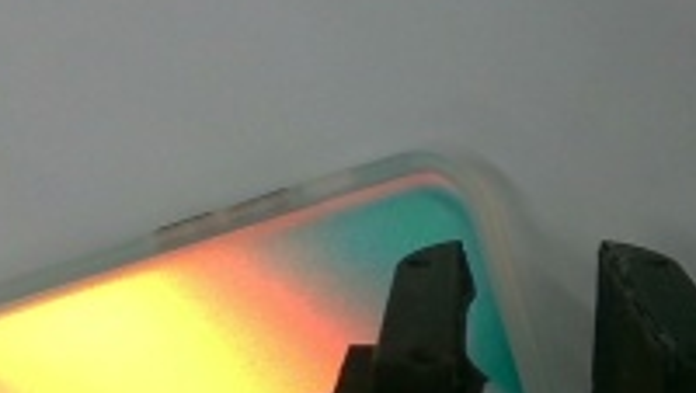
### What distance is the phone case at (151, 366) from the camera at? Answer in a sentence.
The phone case at (151, 366) appears at a camera distance of 135 millimetres.

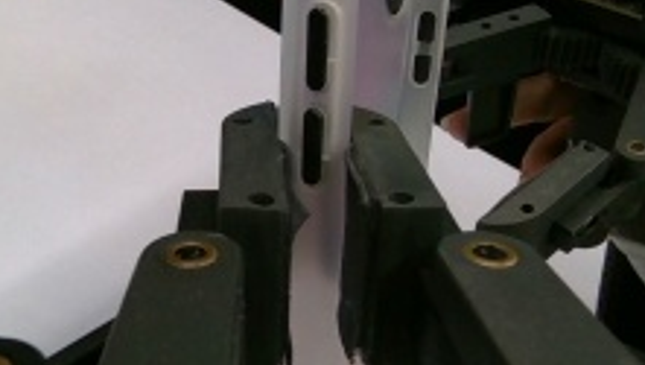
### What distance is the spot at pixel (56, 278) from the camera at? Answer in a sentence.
The spot at pixel (56, 278) appears at a camera distance of 277 millimetres.

